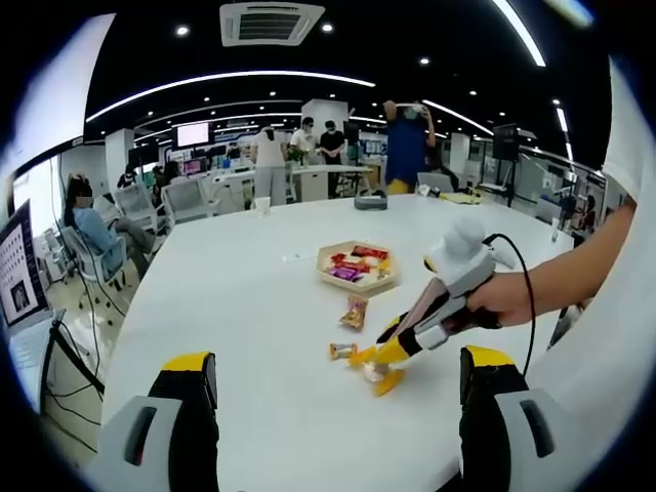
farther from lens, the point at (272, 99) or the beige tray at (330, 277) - the point at (272, 99)
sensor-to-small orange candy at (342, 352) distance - 0.305m
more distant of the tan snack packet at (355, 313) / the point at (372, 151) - the point at (372, 151)
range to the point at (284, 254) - 0.601m
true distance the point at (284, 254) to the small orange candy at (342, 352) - 0.363m
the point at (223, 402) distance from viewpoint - 0.215m
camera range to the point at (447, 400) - 0.218m
